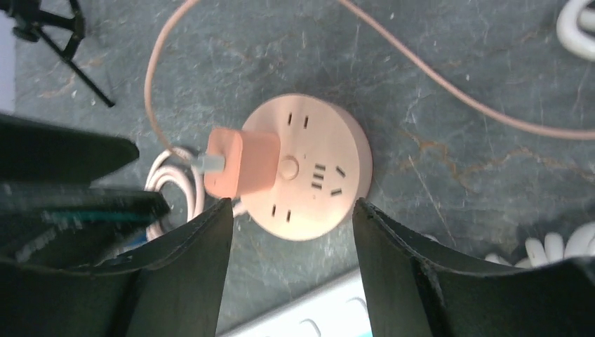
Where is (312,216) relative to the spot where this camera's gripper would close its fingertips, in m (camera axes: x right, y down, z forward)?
(0.013, 0.015, 0.054)

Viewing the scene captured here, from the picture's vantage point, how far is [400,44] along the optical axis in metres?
0.196

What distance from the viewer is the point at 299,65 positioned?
0.233 metres

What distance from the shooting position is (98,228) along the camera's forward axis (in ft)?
0.384

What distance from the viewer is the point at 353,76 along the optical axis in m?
0.213

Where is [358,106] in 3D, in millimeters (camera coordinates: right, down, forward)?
(44, -44, 213)

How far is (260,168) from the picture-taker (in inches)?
7.77

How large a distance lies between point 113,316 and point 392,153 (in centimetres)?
18.2

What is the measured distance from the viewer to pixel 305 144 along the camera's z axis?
0.203m

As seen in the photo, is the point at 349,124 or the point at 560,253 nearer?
the point at 560,253

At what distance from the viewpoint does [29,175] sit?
0.146 m

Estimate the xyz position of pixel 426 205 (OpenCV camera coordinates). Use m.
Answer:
(0.085, 0.023, 0.196)

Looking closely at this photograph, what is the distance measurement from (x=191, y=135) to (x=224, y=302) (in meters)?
0.165

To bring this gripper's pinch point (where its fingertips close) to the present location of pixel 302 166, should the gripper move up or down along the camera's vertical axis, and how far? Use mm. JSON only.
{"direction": "up", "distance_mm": 19}

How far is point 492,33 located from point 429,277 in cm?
17.0

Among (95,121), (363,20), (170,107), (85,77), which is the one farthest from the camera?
(95,121)

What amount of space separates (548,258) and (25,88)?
650 millimetres

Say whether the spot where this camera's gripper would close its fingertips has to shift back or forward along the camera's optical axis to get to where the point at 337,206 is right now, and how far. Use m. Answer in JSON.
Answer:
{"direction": "forward", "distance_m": 0.045}

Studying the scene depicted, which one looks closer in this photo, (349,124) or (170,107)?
(349,124)

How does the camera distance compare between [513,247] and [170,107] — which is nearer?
[513,247]

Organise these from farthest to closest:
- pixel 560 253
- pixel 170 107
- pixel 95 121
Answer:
1. pixel 95 121
2. pixel 170 107
3. pixel 560 253

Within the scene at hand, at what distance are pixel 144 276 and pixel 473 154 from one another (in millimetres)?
185

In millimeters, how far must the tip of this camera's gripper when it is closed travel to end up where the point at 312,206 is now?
56

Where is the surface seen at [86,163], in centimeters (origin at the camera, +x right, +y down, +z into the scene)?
(-11.1, -0.3, 15.9)

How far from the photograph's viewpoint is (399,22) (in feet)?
0.643

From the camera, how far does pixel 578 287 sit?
34mm

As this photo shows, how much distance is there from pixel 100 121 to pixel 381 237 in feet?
1.287
